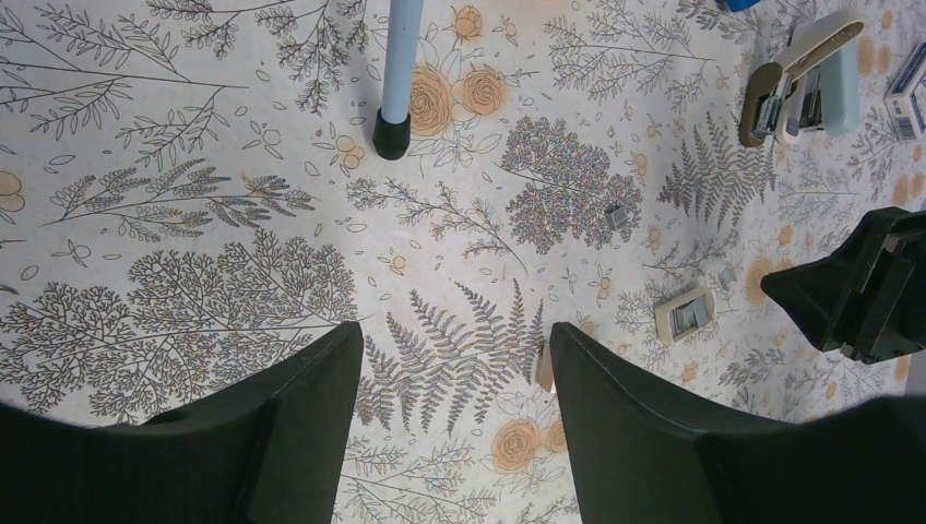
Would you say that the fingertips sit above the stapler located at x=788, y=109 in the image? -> No.
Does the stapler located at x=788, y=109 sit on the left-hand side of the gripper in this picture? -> no
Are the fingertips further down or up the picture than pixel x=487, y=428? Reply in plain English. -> The fingertips are further up in the picture.
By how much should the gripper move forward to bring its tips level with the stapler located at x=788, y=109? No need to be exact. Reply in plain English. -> The stapler located at x=788, y=109 is 28 cm ahead.
